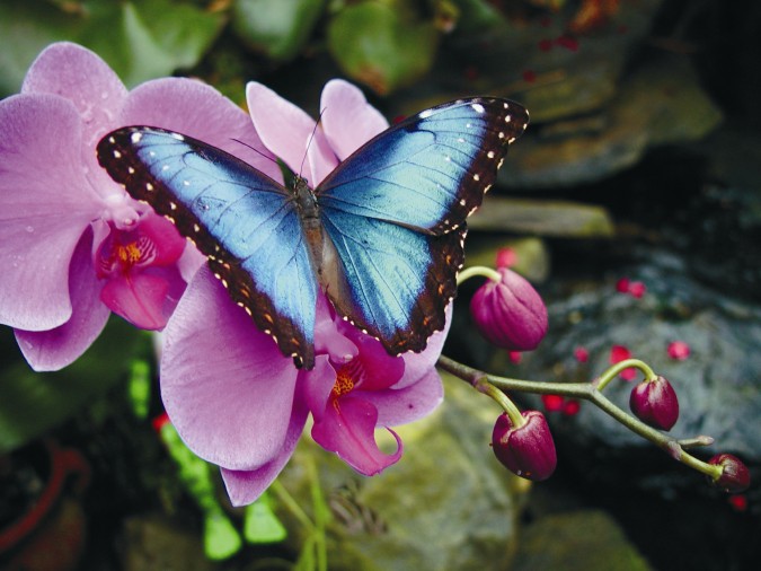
Give the true size of the orchid flower @ (251, 368) along its longest axis.
about 10.6 cm
In this picture, how far from the camera is the green stem @ (595, 398)?
about 29.2 cm
